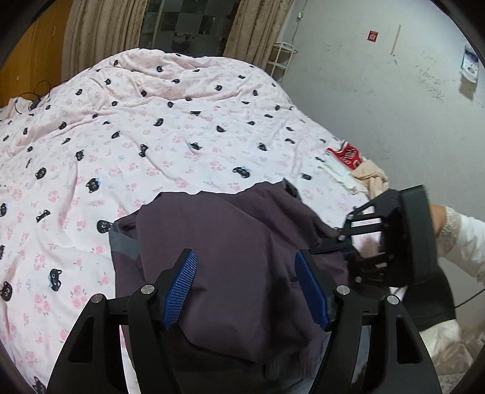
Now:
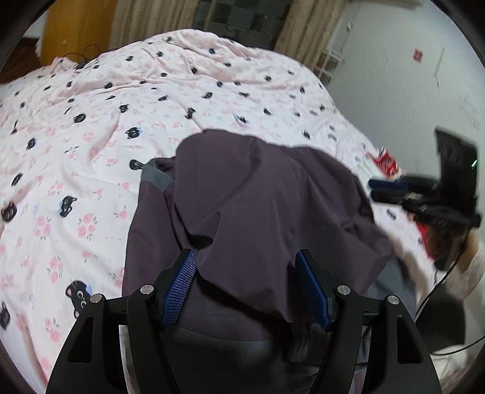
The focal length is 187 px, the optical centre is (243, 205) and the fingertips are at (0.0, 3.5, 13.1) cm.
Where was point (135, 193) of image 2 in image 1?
[109, 258]
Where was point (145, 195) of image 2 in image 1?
[119, 266]
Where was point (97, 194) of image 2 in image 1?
[78, 265]
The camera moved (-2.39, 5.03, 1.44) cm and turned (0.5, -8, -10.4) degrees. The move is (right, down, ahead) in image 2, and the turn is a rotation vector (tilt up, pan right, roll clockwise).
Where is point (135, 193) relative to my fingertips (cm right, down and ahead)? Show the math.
In image 1: (109, 258)
Lens distortion: too large to triangulate
Depth ~ 18.2 cm
Right of the camera ~ -12.0 cm
Down from the camera ~ -1.3 cm
Offset = (right, down, depth) - fingertips = (-12.0, -1.3, 18.2) - (0.0, 3.5, 13.1) = (-12.0, -4.8, 5.1) cm
Between the fingers? no
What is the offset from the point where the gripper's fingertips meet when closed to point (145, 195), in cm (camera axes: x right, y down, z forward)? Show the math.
In image 1: (119, 266)
Lens distortion: too large to triangulate
Depth ~ 14.4 cm
Right of the camera ~ -8.4 cm
Down from the camera ~ -0.8 cm
Offset = (right, down, depth) - fingertips = (-8.4, -0.8, 14.4) - (0.0, 3.5, 13.1) = (-8.4, -4.3, 1.3) cm
Between the fingers? no
